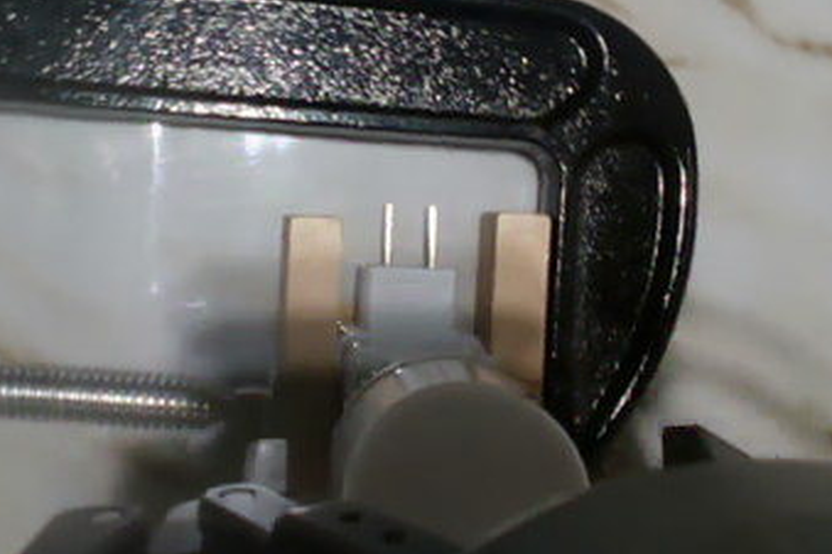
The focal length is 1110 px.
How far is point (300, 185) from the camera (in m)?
0.322
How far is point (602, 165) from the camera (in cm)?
31.3
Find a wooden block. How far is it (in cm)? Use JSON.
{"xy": [519, 231], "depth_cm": 30.3}
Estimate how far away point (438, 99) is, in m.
0.314
